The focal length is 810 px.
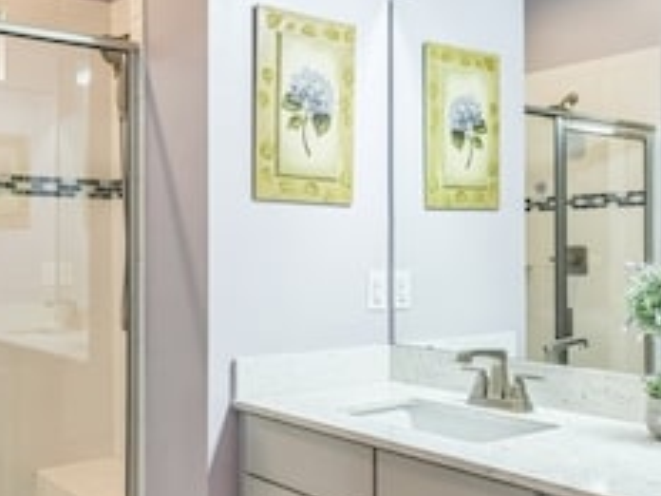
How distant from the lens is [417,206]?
2.37 m

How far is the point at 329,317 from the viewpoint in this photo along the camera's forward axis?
2.24m

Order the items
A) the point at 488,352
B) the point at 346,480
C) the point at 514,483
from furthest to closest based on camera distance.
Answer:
the point at 488,352 > the point at 346,480 > the point at 514,483

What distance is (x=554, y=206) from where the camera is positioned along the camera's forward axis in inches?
82.5

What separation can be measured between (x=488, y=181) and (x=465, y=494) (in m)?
1.01

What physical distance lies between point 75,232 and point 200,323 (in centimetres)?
70

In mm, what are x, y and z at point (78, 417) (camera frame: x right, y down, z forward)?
(-833, 557, 2540)

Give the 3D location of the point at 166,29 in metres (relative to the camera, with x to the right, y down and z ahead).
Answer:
(-0.45, -0.59, 2.16)

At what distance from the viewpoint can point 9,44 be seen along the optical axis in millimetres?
2396

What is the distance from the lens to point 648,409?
1751 millimetres

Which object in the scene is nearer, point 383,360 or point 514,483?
point 514,483

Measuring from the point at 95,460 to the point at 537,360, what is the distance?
1373 mm

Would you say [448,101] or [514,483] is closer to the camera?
[514,483]

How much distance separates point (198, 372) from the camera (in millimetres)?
2012

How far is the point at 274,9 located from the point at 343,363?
967 millimetres

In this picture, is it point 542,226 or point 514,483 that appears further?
point 542,226

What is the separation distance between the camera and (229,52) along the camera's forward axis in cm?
205

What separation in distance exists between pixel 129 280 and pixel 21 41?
0.79m

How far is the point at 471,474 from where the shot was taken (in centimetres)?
148

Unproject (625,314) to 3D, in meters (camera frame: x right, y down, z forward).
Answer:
(0.66, 0.16, 1.92)

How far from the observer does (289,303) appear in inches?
84.7

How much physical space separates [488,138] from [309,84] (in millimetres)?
510

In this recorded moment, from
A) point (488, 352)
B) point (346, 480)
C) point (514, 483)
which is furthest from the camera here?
point (488, 352)
